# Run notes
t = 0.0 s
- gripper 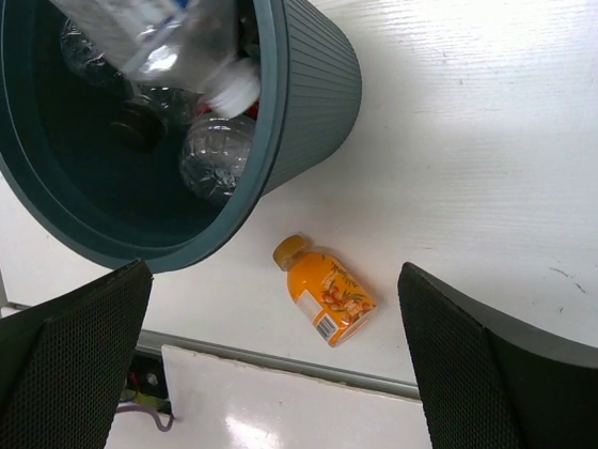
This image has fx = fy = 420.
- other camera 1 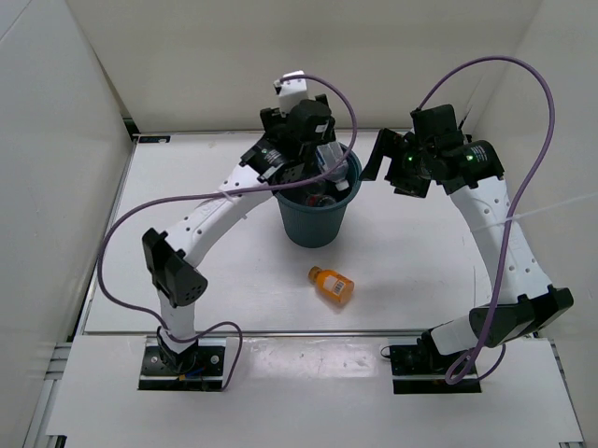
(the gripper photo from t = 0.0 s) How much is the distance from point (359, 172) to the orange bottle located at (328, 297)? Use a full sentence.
The Euclidean distance from point (359, 172) to the orange bottle located at (328, 297) measures 13.0 centimetres.

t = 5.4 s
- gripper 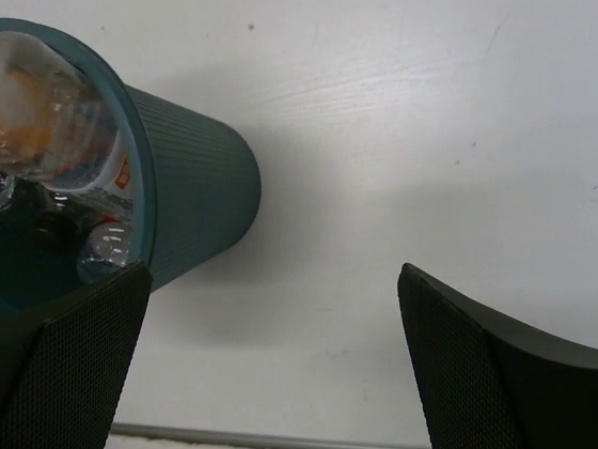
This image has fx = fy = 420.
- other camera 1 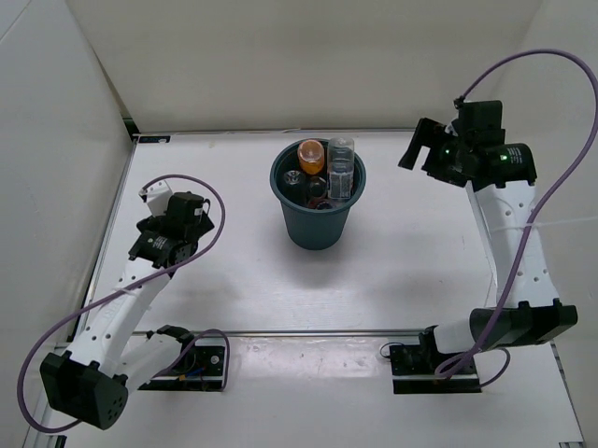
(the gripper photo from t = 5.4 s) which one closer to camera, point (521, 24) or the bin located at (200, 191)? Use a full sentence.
Between the bin located at (200, 191) and point (521, 24), the nearer to the camera turns out to be the bin located at (200, 191).

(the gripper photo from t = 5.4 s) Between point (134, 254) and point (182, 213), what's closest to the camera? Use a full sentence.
Between point (134, 254) and point (182, 213), the one more in the foreground is point (134, 254).

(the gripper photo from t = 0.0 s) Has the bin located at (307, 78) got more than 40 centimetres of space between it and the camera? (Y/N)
N

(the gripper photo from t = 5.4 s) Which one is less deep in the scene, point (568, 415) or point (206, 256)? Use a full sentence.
From the camera's viewpoint, the closer of point (568, 415) and point (206, 256) is point (568, 415).

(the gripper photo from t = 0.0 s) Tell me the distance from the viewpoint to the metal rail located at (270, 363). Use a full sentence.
The range from the camera to the metal rail located at (270, 363) is 54.3 centimetres.

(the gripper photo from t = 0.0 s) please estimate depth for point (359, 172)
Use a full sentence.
The estimated depth of point (359, 172) from the camera is 42.9 centimetres.

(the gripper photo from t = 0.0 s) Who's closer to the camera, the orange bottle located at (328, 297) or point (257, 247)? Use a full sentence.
From the camera's viewpoint, the closer of the orange bottle located at (328, 297) and point (257, 247) is the orange bottle located at (328, 297).

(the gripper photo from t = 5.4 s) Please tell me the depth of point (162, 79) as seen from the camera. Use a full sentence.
Measured from the camera, point (162, 79) is 50.2 centimetres away.

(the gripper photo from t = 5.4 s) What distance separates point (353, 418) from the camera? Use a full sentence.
Point (353, 418) is at a depth of 47.6 centimetres.

